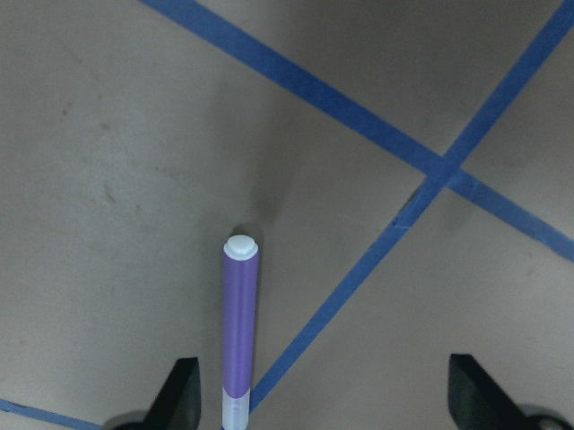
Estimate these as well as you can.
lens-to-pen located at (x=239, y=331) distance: 0.207 m
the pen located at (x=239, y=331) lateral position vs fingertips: Left by 0.038 m
